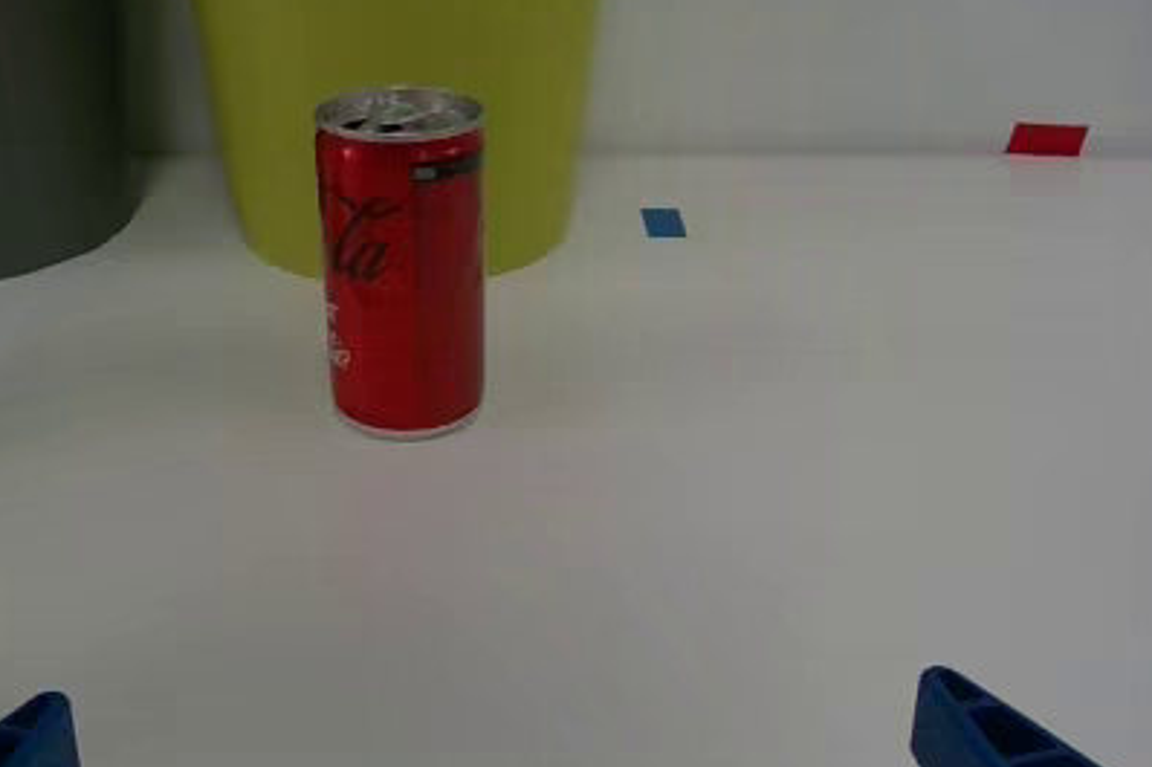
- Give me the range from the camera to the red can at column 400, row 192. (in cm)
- about 33.2 centimetres
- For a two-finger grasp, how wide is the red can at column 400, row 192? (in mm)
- about 49 millimetres
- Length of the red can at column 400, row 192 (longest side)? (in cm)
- about 11.3 centimetres
